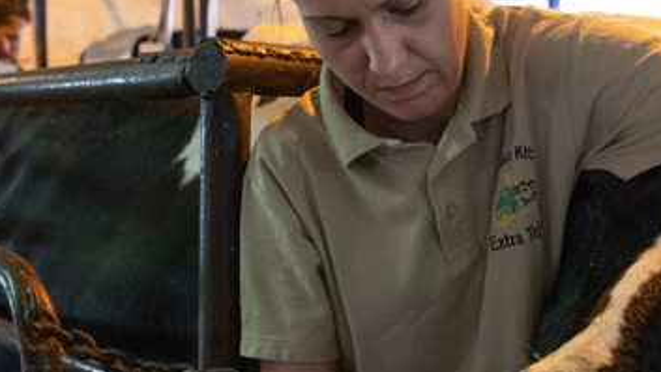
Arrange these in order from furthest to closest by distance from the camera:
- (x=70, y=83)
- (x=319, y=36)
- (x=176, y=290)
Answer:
(x=176, y=290) > (x=70, y=83) > (x=319, y=36)

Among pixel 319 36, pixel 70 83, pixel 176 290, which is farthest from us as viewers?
pixel 176 290

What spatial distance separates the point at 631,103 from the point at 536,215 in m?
0.13

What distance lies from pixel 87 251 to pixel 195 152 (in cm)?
27

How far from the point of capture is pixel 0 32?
124 inches

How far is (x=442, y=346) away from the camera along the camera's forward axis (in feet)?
3.20

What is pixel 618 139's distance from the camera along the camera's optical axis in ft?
3.12

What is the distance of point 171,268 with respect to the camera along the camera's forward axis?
1.65 metres

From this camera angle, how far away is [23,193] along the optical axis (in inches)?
80.5

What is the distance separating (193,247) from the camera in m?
1.64

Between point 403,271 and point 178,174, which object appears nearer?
point 403,271

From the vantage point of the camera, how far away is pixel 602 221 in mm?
960

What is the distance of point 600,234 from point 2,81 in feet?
2.54

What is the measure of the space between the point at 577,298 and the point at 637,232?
9 cm

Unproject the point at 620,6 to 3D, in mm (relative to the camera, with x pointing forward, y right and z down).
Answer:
(6407, 1713, -1059)

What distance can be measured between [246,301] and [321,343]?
8 cm

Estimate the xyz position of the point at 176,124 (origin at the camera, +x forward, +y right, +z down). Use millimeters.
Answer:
(1819, -264, -106)

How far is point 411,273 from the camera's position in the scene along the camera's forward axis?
953 mm

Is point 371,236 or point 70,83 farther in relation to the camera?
point 70,83

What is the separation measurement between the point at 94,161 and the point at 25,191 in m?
0.21

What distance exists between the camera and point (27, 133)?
213 cm

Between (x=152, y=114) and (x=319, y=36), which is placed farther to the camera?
(x=152, y=114)

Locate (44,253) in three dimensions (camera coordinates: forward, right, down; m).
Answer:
(1.92, -0.53, 0.12)
